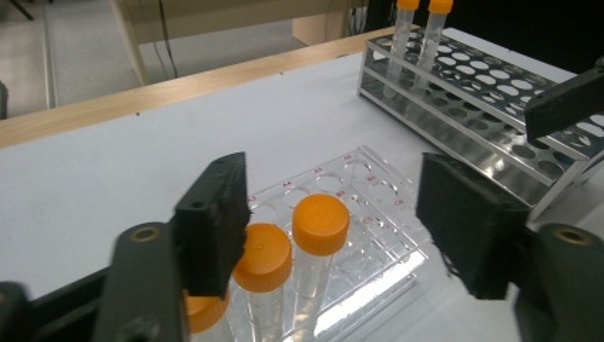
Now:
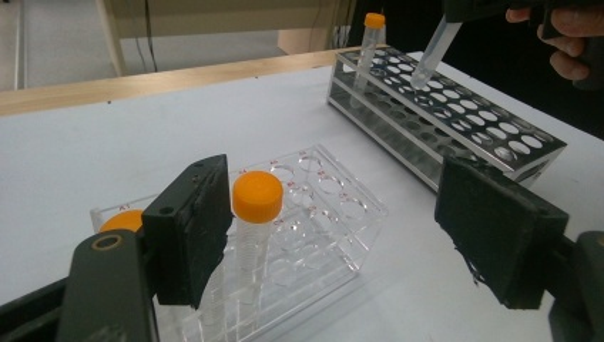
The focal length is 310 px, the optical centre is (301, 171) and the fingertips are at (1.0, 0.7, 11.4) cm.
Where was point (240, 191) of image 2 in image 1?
[301, 221]
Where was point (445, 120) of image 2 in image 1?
[496, 104]
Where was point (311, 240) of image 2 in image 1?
[370, 255]
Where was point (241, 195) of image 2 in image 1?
[304, 226]
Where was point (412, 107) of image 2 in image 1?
[456, 93]
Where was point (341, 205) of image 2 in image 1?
[398, 214]
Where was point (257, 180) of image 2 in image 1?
[319, 206]
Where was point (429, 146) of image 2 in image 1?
[479, 134]
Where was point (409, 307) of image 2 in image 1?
[477, 317]
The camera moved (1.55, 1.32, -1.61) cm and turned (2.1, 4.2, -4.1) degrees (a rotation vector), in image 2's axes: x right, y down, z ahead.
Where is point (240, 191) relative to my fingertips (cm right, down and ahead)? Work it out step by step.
Match in image 1: (301, 221)
Lens distortion: small
With the camera's turn undone = (301, 221) rotated by (-2.1, -4.2, 4.1) degrees = (274, 232)
Parallax in y = 232 - 191 = 41 px
Pixels from centre = 232 - 171 = 61 px
Depth = (focal length * move down - pixels from centre * move ahead) / parallax = (310 * 1.32 - 61 * (-1.61)) / 41 = (409.2 - (-98.21)) / 41 = 507.41 / 41 = 12.4 cm
Right of the camera = (x - centre x) * depth / focal length = (240 - 301) * 12.4 / 310 = -2.4 cm
Down from the camera = (y - centre y) * depth / focal length = (191 - 171) * 12.4 / 310 = 0.8 cm
Offset = (right, down, depth) - fingertips = (-2.4, 0.8, 12.4) - (1.0, 0.7, 11.4) = (-3.4, 0.1, 1.0) cm
Is that point where the fingertips would close? maybe
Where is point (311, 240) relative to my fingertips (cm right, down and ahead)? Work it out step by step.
Match in image 1: (370, 255)
Lens distortion: small
With the camera's turn undone = (370, 255) rotated by (-2.1, -4.2, 4.1) degrees = (341, 270)
Parallax in x = 341 - 311 = 30 px
Pixels from centre = 341 - 301 = 40 px
Depth = (focal length * move right - pixels from centre * move ahead) / parallax = (310 * 1.55 - 40 * (-1.61)) / 30 = (480.5 - (-64.4)) / 30 = 544.9 / 30 = 18.2 cm
Right of the camera = (x - centre x) * depth / focal length = (311 - 301) * 18.2 / 310 = 0.6 cm
Down from the camera = (y - centre y) * depth / focal length = (240 - 171) * 18.2 / 310 = 4.1 cm
Offset = (right, down, depth) - fingertips = (0.6, 4.1, 18.2) - (1.0, 0.7, 11.4) = (-0.4, 3.4, 6.8) cm
Is that point where the fingertips would close? no
